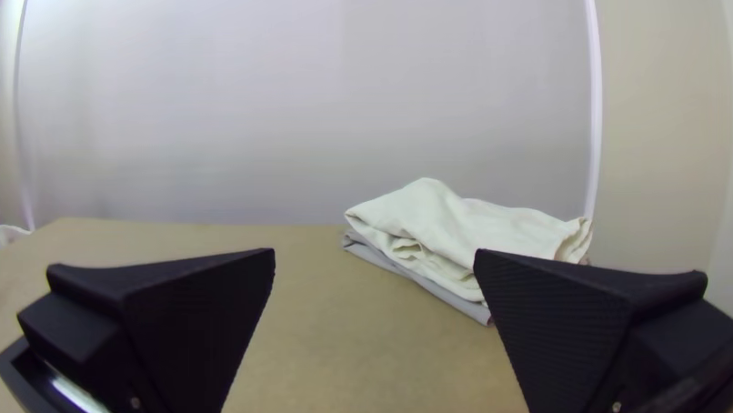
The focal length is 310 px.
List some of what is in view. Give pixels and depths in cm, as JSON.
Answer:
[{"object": "grey cloth", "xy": [437, 291], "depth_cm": 33.2}]

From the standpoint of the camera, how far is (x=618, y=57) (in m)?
0.473

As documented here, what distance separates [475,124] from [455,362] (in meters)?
0.488

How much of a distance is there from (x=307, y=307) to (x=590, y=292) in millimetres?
317

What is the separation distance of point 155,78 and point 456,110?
699mm

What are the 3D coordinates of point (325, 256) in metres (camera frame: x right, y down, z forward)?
(-0.061, 0.073, 0.454)

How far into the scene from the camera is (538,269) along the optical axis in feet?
0.221

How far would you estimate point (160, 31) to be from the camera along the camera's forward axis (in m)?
0.538

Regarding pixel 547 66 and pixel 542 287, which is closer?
pixel 542 287

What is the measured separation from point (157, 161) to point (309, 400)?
68.5 centimetres

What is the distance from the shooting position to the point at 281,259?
0.442m

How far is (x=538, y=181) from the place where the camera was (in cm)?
62.6

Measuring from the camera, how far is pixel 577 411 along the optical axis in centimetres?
4.8

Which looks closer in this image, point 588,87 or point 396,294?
point 396,294

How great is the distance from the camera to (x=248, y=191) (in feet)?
2.136

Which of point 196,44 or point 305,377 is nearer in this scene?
point 305,377

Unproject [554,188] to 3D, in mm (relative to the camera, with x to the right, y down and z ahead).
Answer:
(434, -33, 631)

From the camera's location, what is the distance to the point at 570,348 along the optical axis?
0.054 metres
